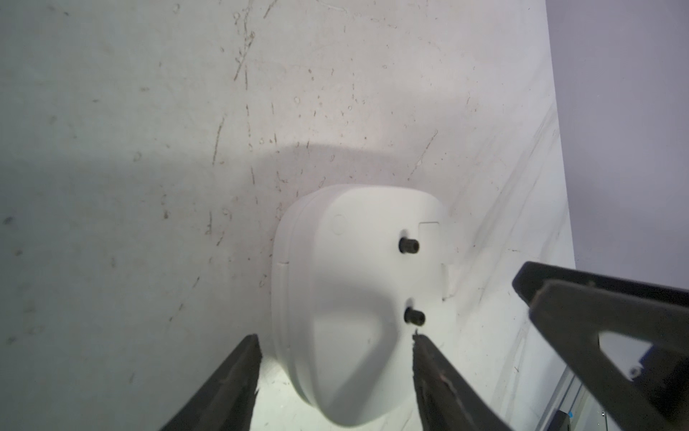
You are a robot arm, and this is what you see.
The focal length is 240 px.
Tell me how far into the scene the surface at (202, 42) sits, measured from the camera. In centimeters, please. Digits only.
10.1
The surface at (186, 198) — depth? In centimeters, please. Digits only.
9.6
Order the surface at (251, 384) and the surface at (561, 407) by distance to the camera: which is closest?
surface at (251, 384)
